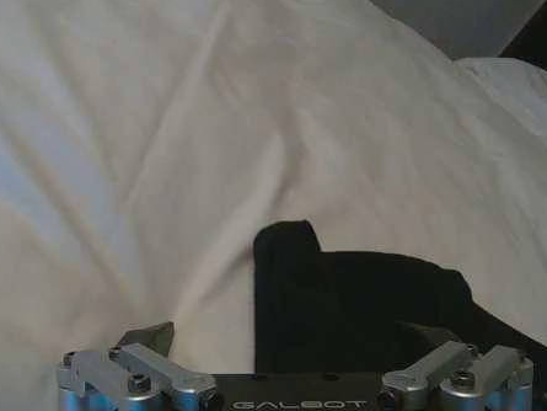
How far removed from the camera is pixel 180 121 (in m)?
0.275

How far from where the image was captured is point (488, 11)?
3.143m

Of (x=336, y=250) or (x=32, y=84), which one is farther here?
(x=336, y=250)

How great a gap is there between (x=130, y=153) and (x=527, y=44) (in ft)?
11.458

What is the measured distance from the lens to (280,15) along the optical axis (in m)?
0.604

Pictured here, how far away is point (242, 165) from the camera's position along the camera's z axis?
28.5 cm

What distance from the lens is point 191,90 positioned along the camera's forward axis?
31.1 centimetres

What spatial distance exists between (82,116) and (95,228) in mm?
69

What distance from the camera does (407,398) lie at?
5.09 inches

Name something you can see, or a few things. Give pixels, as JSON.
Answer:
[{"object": "black cloth", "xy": [355, 295]}]

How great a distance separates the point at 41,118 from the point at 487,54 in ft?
11.704

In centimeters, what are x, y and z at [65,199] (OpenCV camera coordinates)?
(-8.5, -0.2, 19.5)

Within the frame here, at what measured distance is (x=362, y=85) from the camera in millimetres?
565

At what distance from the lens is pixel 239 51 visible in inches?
16.80

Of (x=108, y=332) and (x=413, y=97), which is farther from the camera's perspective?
(x=413, y=97)

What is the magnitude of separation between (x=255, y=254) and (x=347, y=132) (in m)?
0.221

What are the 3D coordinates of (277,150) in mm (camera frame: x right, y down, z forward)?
(2, -36, 327)

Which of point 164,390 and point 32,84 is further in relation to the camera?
point 32,84
